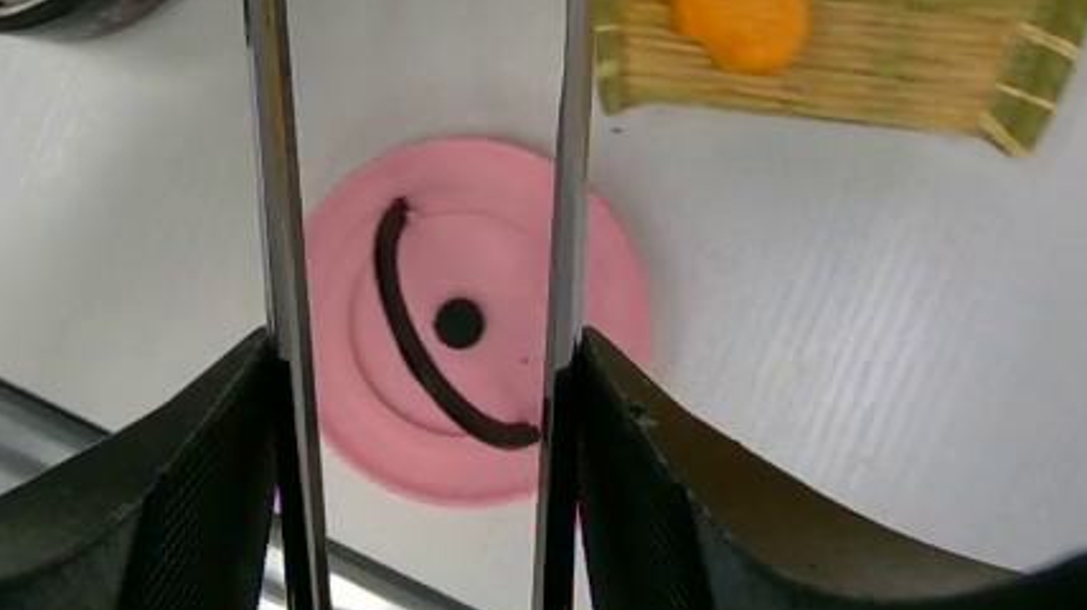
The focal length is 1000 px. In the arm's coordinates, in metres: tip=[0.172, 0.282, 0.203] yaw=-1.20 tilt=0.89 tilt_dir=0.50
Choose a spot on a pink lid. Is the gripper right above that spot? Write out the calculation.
Pink lid: at (466, 230)
Where the gripper would land: (513, 274)
Error right in the picture ≈ -0.016 m
Error up in the picture ≈ 0.014 m
Picture right, in the arm's axes = (cos(yaw), sin(yaw)) = (cos(-1.20), sin(-1.20)) = (0.362, -0.932)
Picture up, in the arm's axes = (-sin(yaw), cos(yaw)) = (0.932, 0.362)
Move = error right × picture right + error up × picture up = -0.016 × (0.362, -0.932) + 0.014 × (0.932, 0.362) = (0.007, 0.020) m
Goal = tip + move = (0.172, 0.282) + (0.007, 0.020) = (0.179, 0.302) m
Length of the move = √(0.007² + 0.020²) = 0.021 m
Lined up (within 0.02 m)? 0.021 ≥ 0.02, so no
